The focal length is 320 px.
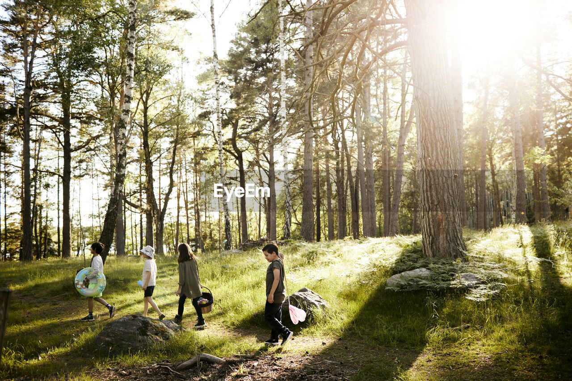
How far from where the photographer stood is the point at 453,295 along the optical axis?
5871mm

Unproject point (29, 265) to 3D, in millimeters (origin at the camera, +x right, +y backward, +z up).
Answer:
(-11840, -14688, -3442)

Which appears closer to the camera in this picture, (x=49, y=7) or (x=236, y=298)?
(x=236, y=298)

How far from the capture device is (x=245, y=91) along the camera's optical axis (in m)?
21.8

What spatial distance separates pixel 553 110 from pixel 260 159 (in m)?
23.8

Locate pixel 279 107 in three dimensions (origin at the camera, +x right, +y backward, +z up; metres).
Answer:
(-0.44, -23.11, 6.03)

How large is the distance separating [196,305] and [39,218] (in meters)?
34.9

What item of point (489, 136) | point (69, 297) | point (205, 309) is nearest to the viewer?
point (205, 309)

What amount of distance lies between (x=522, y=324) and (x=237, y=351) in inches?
169

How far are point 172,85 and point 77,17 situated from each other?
27.1 ft

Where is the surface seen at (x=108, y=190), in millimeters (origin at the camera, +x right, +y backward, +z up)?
(-17622, -31594, 0)

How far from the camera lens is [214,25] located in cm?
1744

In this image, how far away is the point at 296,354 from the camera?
4.99 metres

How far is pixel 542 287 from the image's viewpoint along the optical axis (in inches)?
220

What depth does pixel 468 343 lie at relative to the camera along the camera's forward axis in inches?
183

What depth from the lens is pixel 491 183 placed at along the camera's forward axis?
1689 inches

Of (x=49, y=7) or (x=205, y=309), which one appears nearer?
(x=205, y=309)

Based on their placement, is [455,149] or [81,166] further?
[81,166]

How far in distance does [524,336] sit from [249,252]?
11722 mm

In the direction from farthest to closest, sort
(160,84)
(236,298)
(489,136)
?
(489,136)
(160,84)
(236,298)

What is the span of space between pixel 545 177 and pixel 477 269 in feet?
51.5

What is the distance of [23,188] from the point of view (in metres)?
28.7

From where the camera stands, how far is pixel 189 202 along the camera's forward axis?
37.8 metres
